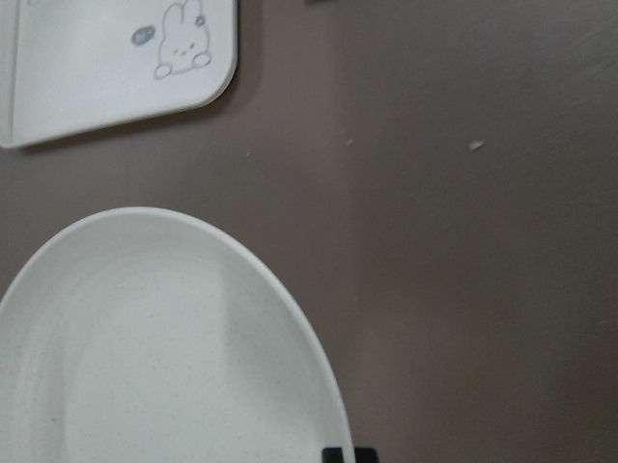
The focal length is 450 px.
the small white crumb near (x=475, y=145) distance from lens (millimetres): 254
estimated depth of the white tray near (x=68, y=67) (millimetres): 430
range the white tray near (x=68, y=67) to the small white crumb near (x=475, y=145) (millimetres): 388
